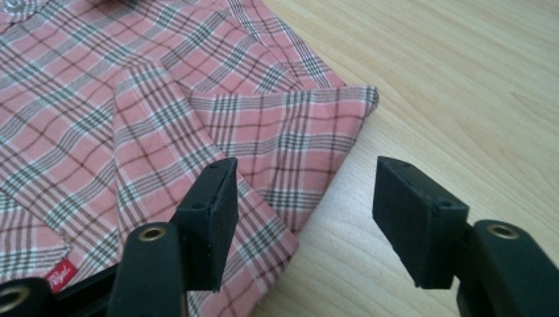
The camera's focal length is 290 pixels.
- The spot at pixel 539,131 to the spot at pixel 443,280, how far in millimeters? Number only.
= 202
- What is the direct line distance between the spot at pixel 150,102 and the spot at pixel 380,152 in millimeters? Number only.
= 150
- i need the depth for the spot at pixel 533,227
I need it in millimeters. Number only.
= 173
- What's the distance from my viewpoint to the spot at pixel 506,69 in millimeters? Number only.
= 229
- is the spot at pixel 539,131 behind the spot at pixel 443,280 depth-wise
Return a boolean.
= True
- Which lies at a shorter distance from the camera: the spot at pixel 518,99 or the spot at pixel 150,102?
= spot at pixel 150,102
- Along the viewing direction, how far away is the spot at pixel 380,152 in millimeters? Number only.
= 186
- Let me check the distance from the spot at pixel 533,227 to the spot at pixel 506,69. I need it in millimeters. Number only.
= 130
